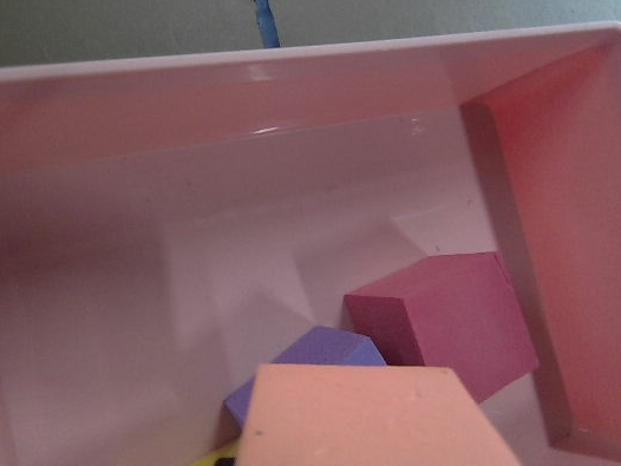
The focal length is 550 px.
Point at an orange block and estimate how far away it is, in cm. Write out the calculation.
Position in the image: (315, 415)
Opposite edges: (249, 415), (482, 415)
Apparent span = 482 − 249 = 233 px
Actual span ≈ 5.0 cm
Distance from the camera = focal length × actual span ÷ apparent span = 550 × 5.0 ÷ 233 = 11.8 cm
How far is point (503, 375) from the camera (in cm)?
26.1
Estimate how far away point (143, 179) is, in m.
0.27
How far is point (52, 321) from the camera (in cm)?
24.4
